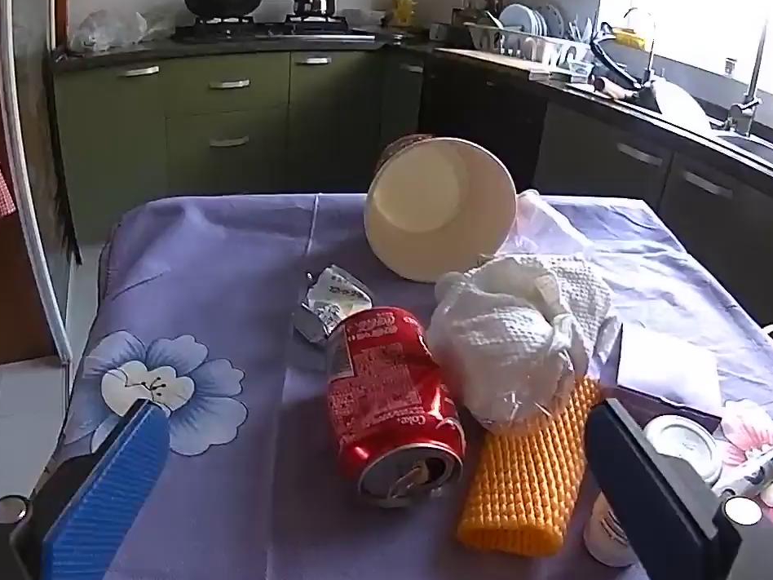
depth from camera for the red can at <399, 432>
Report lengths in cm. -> 22.9
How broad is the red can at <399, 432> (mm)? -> 62
